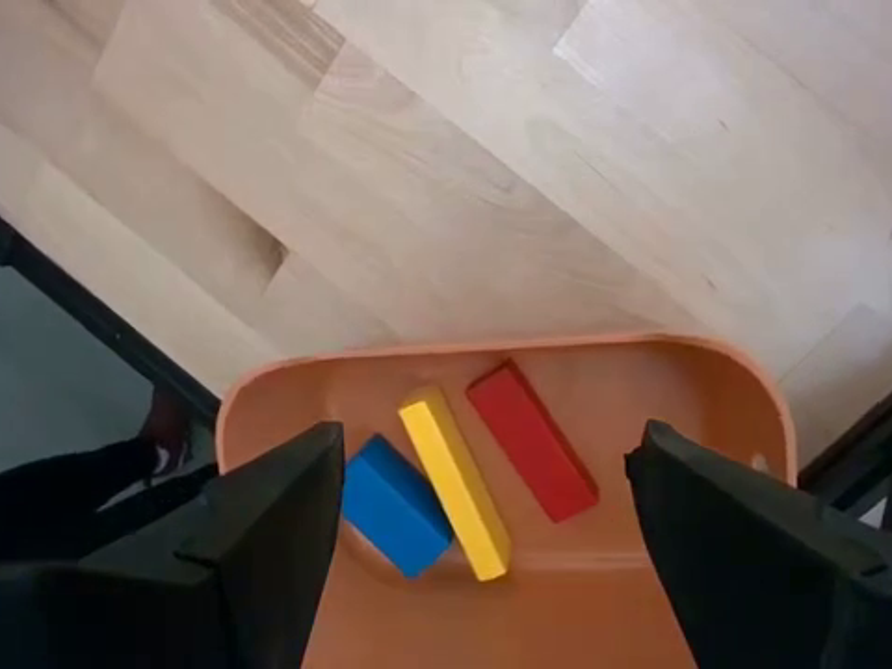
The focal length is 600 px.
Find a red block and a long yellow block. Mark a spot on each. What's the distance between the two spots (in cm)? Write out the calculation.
Red block: at (504, 400), depth ≈ 27.3 cm
Long yellow block: at (443, 452), depth ≈ 27.3 cm
Difference across the image ≈ 3.6 cm
Depth difference = 27.3 - 27.3 = 0.0 cm
Distance = sqrt(difference across the image^2 + depth difference^2) = sqrt(3.6^2 + 0.0^2) = 3.6 cm
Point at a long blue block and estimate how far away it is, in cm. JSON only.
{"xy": [393, 511], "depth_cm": 28.0}
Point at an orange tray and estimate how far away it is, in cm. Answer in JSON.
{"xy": [575, 612], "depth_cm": 27.3}
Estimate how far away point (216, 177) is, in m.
0.295
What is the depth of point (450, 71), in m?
0.261
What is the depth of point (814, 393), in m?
0.261
